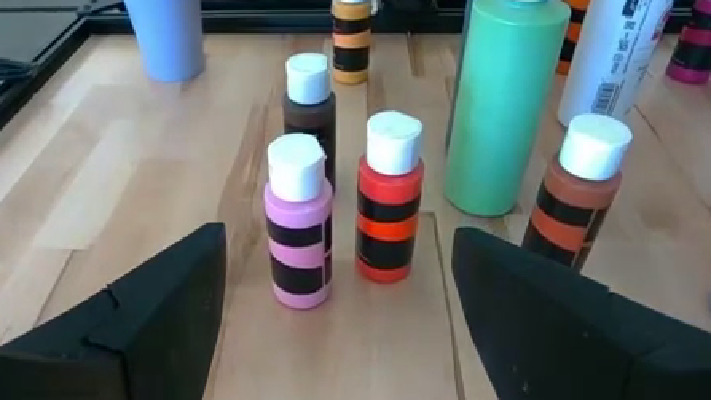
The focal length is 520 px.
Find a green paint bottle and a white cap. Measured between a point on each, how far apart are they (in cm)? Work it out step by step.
Green paint bottle: at (518, 16), depth ≈ 25.8 cm
White cap: at (597, 142), depth ≈ 23.5 cm
Difference across the image ≈ 6.9 cm
Depth difference = 25.8 - 23.5 = 2.3 cm
Total distance = sqrt(difference across the image^2 + depth difference^2) = sqrt(6.9^2 + 2.3^2) = 7.3 cm
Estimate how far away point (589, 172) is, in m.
0.243
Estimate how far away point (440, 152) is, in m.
0.396
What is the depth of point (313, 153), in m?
0.236
